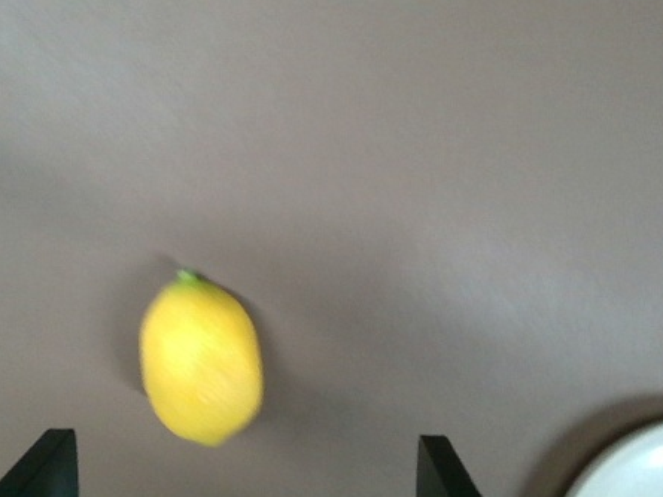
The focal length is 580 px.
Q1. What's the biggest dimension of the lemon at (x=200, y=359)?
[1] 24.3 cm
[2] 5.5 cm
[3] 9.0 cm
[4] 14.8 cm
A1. 3

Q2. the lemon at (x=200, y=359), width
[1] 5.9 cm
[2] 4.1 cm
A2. 1

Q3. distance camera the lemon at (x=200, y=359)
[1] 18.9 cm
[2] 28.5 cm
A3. 2

